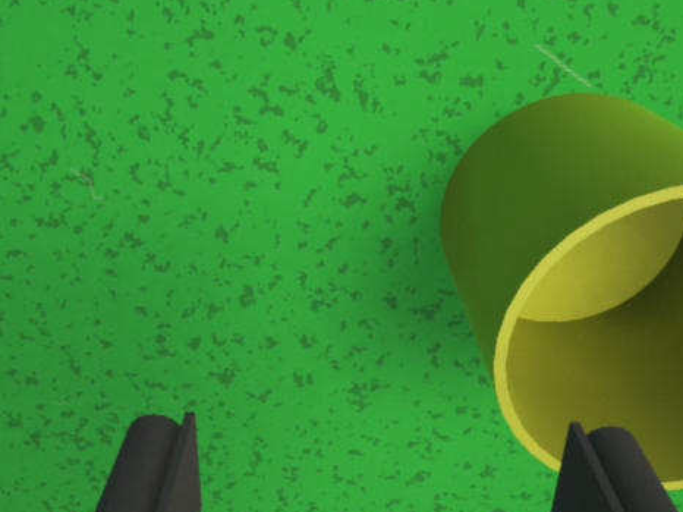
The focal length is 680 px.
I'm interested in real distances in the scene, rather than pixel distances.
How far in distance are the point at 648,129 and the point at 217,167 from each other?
139mm

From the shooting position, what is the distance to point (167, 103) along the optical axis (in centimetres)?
22.9

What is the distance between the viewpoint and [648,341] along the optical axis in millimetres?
242

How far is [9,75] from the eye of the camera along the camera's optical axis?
22.3 cm

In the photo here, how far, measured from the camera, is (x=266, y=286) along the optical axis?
262 millimetres

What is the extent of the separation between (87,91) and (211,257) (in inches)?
2.92

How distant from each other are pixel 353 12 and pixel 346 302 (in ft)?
0.358

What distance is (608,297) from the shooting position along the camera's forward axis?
26.3 centimetres

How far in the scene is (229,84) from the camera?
0.745 ft

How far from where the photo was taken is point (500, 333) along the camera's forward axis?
170 millimetres

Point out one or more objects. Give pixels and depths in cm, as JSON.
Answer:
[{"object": "mug", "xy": [629, 294], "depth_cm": 26.3}]

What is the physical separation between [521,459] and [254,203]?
6.51 inches

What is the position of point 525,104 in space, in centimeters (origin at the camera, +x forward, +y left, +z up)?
(23.3, -6.3, 5.2)

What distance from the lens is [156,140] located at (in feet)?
0.771

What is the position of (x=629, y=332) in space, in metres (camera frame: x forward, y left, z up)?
(0.250, -0.104, -0.027)
